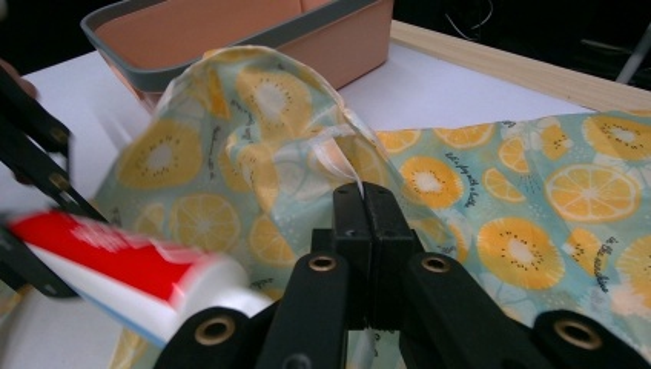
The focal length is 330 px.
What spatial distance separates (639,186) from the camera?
205mm

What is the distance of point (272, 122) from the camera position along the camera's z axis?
16.0 cm

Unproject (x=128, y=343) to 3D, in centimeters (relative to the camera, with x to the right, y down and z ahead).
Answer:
(-11.1, 9.0, 18.7)

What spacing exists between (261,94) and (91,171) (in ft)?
0.771

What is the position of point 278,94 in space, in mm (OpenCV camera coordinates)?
(-22, -43, 160)

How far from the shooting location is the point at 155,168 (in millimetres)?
187

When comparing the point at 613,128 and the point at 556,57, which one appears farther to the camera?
the point at 556,57

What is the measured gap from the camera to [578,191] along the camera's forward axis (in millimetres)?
212

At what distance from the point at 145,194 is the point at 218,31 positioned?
1.008 ft

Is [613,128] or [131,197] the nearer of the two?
[131,197]

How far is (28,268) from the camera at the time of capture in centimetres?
14.1

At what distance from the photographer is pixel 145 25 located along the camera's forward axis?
0.366 m

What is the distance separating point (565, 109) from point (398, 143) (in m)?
0.165

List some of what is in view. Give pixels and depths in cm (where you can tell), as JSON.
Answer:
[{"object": "tube", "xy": [115, 265], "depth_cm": 12.7}, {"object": "fabric", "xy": [252, 108]}]

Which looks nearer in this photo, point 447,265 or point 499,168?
point 447,265

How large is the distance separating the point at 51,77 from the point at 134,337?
17.21 inches

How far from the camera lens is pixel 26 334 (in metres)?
0.202

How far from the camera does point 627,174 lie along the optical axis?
0.211 m
